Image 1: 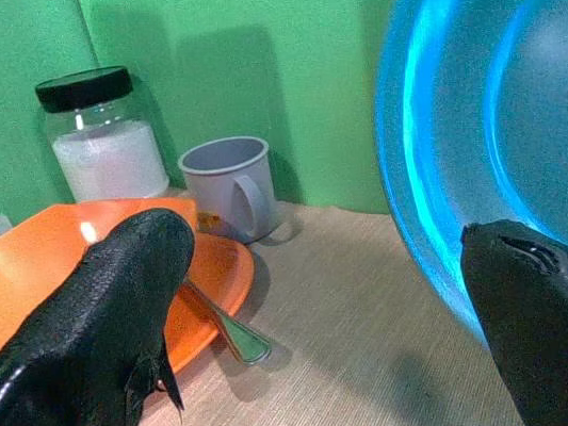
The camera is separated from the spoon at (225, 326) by 11 inches.
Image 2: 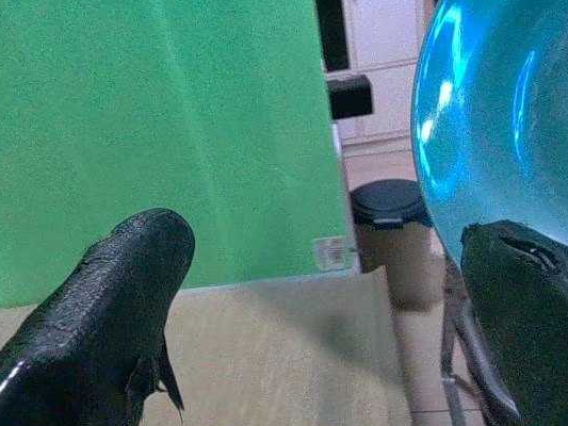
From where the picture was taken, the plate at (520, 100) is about 8 inches away.
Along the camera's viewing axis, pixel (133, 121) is 11 inches out.
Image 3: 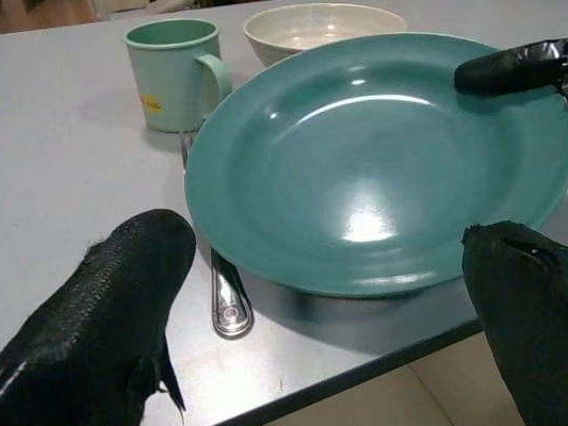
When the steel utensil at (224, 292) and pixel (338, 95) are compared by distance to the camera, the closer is the steel utensil at (224, 292).
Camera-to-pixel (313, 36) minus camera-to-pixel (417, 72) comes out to 7 inches.
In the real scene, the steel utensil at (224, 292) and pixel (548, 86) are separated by 9 inches, point to point.
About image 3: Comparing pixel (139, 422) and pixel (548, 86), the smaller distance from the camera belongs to pixel (139, 422).
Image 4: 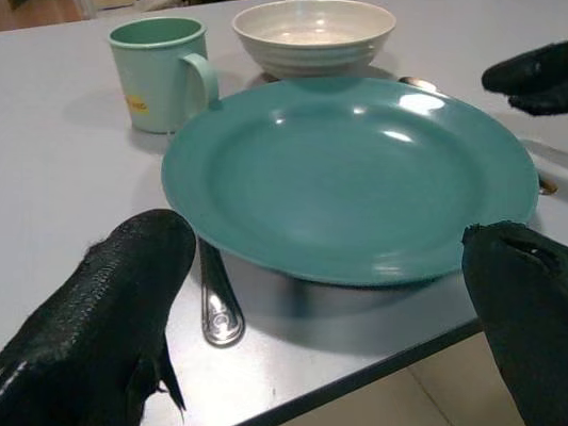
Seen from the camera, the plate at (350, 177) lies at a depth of 12 inches.
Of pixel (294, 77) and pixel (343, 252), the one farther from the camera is pixel (294, 77).
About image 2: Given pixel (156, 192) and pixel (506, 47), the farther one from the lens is pixel (156, 192).
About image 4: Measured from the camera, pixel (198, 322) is 9 inches away.
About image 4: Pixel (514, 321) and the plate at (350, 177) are 9 inches apart.
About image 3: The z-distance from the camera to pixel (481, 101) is 11 inches.
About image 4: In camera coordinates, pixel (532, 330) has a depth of 3 inches.
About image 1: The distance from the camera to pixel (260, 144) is 16 inches.
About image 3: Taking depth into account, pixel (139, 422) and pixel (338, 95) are 11 inches apart.
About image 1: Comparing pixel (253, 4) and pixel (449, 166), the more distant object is pixel (253, 4).
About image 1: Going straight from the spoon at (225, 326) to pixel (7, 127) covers 14 inches.
